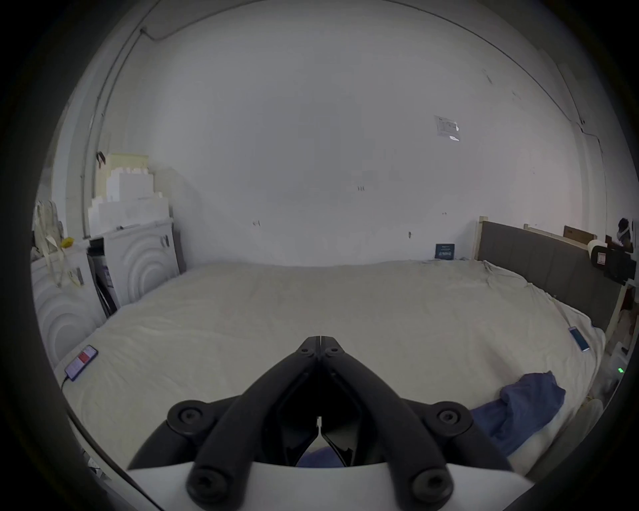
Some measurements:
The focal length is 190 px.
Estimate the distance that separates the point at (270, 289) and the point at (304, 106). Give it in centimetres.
107.1
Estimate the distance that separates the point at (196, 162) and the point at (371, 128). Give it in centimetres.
115.6
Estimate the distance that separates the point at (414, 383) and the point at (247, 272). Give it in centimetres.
91.6
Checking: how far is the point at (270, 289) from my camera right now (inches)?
31.1
